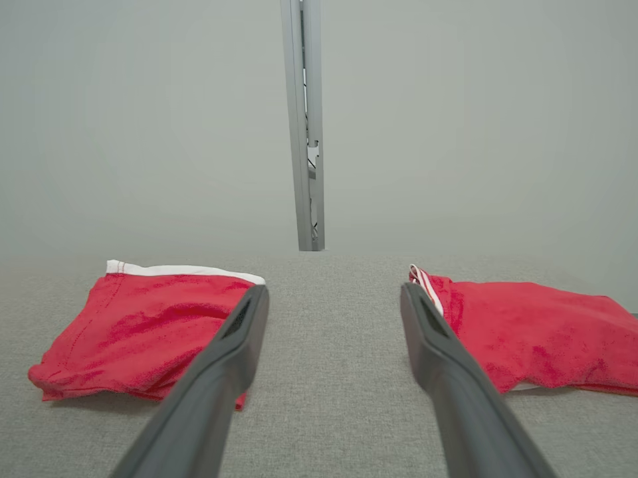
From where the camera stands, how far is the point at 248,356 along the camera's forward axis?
85 millimetres

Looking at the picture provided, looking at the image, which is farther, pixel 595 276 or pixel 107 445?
pixel 595 276

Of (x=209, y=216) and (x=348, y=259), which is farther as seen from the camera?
(x=209, y=216)

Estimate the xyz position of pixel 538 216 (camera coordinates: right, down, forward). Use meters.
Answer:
(0.523, -0.055, 0.766)

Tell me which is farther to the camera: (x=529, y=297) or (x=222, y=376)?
(x=529, y=297)

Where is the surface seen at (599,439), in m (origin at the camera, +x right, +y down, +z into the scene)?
(0.197, 0.141, 0.206)

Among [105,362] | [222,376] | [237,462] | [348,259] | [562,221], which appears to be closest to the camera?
[222,376]

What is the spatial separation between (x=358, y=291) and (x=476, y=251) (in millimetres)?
542

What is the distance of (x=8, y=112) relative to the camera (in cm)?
77.5

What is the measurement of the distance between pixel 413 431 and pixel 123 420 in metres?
0.209

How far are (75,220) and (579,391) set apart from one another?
1056 mm

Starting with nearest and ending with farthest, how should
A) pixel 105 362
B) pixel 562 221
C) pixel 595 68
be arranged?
pixel 105 362, pixel 595 68, pixel 562 221

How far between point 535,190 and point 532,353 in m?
0.635

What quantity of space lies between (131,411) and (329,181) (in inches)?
24.97

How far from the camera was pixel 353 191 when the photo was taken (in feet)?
2.596

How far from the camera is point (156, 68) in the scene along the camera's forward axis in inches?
28.30

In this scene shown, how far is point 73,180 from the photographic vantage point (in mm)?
823

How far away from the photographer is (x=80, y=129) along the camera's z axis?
0.778 meters

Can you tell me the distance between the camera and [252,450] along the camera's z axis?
0.681 ft

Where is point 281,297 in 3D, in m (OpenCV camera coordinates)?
(-0.043, 0.067, 0.377)

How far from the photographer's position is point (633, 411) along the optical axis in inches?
8.85

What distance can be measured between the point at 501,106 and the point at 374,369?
0.668m

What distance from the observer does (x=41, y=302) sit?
384 mm
